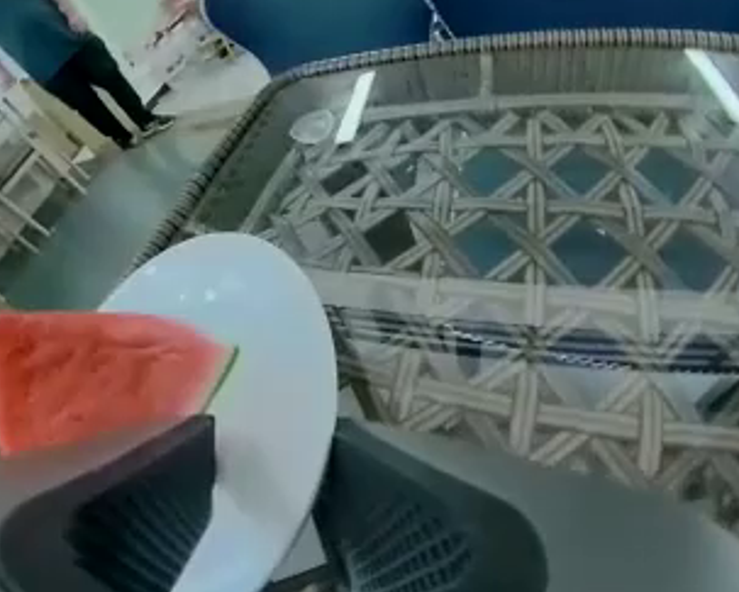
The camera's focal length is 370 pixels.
<question>Is the spot at pixel (257, 205) nearer the camera than the watermelon slice near (103, 373) is? (Y/N)</question>
<answer>N</answer>
<question>Estimate the distance from the camera to the plate near (254, 327).</question>
<answer>5.3 inches</answer>
<question>Find the distance between the plate near (254, 327) and the watermelon slice near (103, 373).</question>
<answer>2.3 inches</answer>
<question>Who's farther from the camera here, the spot at pixel (489, 405) or the spot at pixel (415, 86)?</question>
<answer>the spot at pixel (415, 86)</answer>
<question>Which is nearest the camera out of the spot at pixel (425, 108) and the spot at pixel (503, 191)?</question>
<answer>the spot at pixel (503, 191)</answer>
<question>What distance separates the spot at pixel (393, 186) from the camera?</question>
<answer>7.5 inches</answer>
<question>Checking: how far is the spot at pixel (393, 186) from the spot at pixel (489, 405)?</question>
<answer>4.6 inches</answer>
<question>Depth of the spot at pixel (198, 395) from the viewer?</question>
<answer>4.7 inches</answer>
